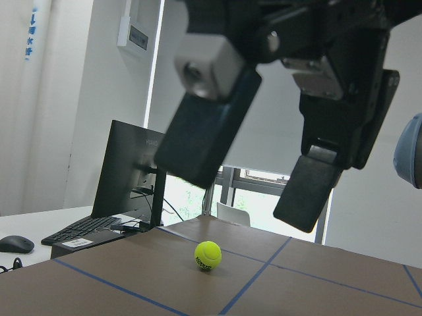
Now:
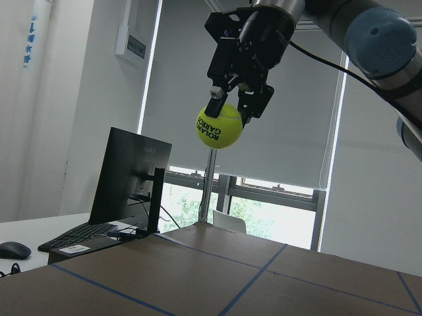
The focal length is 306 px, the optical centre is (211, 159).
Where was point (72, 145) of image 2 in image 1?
[75, 138]
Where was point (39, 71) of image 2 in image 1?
[41, 63]
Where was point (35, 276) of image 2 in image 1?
[36, 271]
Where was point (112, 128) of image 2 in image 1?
[113, 121]
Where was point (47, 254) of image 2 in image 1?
[50, 248]
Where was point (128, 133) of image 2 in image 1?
[129, 125]
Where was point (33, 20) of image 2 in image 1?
[34, 12]
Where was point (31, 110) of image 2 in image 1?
[33, 103]
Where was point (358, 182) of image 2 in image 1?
[364, 174]
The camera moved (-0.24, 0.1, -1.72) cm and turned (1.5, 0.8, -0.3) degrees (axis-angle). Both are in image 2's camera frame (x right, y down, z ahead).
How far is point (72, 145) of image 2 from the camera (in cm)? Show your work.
Same point in image 1: (75, 138)
Lens distortion: small
Corrected for the turn = (75, 138) rotated by (-1.5, -0.8, 0.3) degrees = (70, 145)
Shift in x = 70 - 72 = -2 px, too small to triangulate
Depth ≈ 212.1 cm
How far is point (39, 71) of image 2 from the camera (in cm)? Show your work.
Same point in image 1: (41, 63)
Lens distortion: small
Corrected for the turn = (41, 63) rotated by (-1.5, -0.8, 0.3) degrees = (37, 70)
Shift in x = 37 - 39 = -2 px, too small to triangulate
Depth ≈ 217.3 cm
